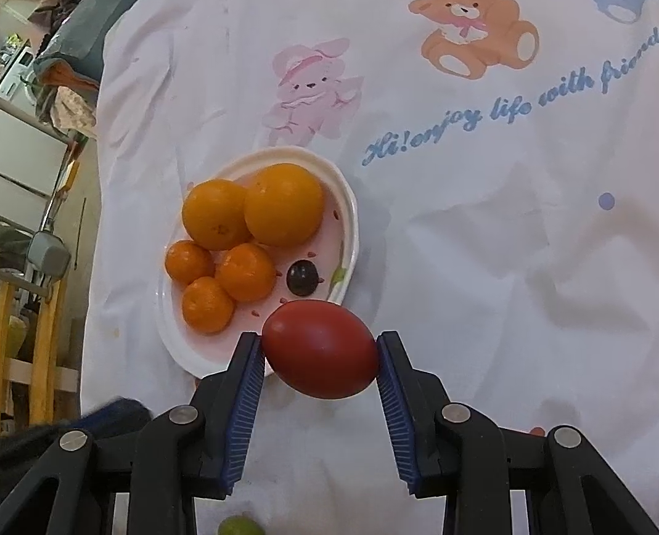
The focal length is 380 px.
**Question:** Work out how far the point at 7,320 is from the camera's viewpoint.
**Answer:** Along the camera's viewing axis, the point at 7,320 is 115.0 centimetres out.

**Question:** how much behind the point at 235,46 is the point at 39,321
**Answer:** Along the optical axis, the point at 39,321 is offset behind the point at 235,46 by 85.4 centimetres.

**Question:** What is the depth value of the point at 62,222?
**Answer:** From the viewpoint of this photo, the point at 62,222 is 187.1 centimetres away.

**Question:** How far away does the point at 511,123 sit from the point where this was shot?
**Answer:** The distance between the lens and the point at 511,123 is 22.5 centimetres.

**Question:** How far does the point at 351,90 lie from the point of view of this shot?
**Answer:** The point at 351,90 sits 30.8 centimetres from the camera.

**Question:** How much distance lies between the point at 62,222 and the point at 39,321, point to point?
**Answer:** The distance from the point at 62,222 to the point at 39,321 is 86.7 centimetres.

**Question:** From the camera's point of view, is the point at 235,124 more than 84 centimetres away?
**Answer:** nope

